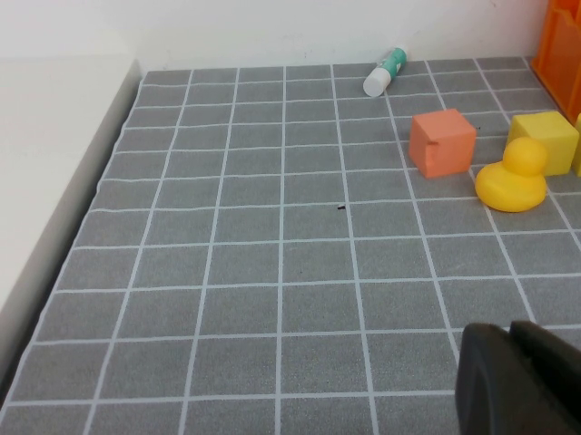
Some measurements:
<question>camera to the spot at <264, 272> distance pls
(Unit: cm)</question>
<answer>I'd estimate 35.2 cm.</answer>
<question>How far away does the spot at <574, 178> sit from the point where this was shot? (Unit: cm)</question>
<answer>Roughly 40.7 cm.</answer>
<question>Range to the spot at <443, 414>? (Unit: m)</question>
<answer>Close to 0.272 m.</answer>
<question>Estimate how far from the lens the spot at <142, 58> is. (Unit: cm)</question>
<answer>58.8 cm.</answer>
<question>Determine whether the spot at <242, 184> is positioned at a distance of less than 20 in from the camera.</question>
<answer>yes</answer>
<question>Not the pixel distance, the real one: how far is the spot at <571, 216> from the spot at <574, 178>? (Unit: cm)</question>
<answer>Straight line: 4.5 cm.</answer>
